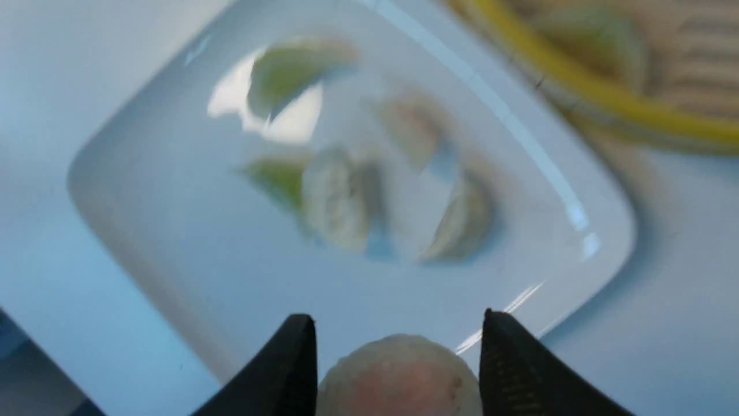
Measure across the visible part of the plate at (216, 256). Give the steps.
Actual span ≈ 22.7 cm
Opposite edges: (191, 346), (508, 66)
Apparent span = √((508 - 191)² + (346 - 66)²) = 423 px
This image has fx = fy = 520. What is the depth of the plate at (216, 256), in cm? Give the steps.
Depth = focal length × actual span / apparent span = 520 × 22.7 / 423 = 27.9 cm
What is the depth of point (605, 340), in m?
0.265
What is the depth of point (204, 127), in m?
0.293
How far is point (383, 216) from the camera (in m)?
0.277
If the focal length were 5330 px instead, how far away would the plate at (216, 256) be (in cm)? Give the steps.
Depth = focal length × actual span / apparent span = 5330 × 22.7 / 423 = 286.0 cm
